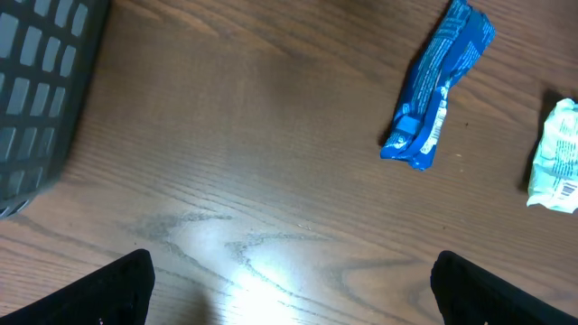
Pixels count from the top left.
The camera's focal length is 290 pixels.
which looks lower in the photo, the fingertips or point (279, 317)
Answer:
point (279, 317)
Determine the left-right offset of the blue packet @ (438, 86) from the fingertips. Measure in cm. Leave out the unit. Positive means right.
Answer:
15.0
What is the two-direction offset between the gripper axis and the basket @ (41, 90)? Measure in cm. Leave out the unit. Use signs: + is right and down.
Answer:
-19.4, -2.4
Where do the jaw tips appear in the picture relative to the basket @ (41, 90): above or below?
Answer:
below
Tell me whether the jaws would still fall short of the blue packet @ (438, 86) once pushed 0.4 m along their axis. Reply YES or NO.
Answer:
NO
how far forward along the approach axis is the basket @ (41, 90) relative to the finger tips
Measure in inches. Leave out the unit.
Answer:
6.1
